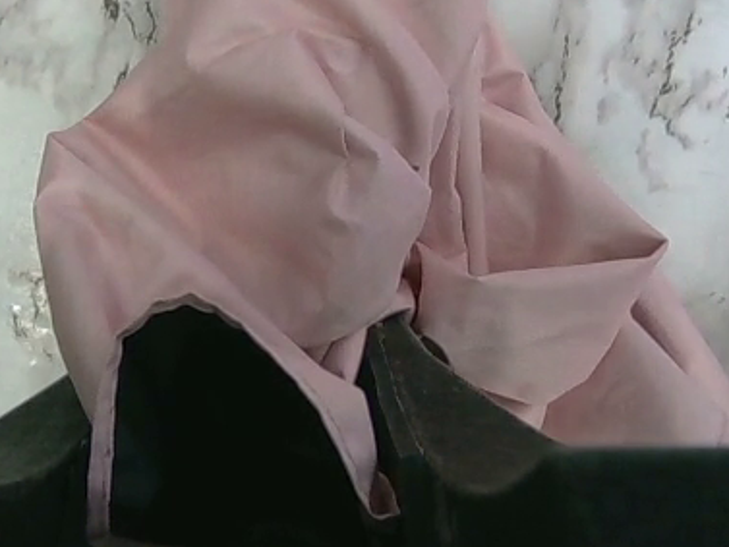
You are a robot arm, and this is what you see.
**Guess how far point (39, 281) is from the lens. Tell me briefly.**
Approximately 168 mm.

**What is the distance between the camera and point (646, 176)? Tell me briefly.**
Roughly 174 mm.

**Find the distance between point (352, 269) and the camera. Answer in a sentence.**
I'd say 95 mm.

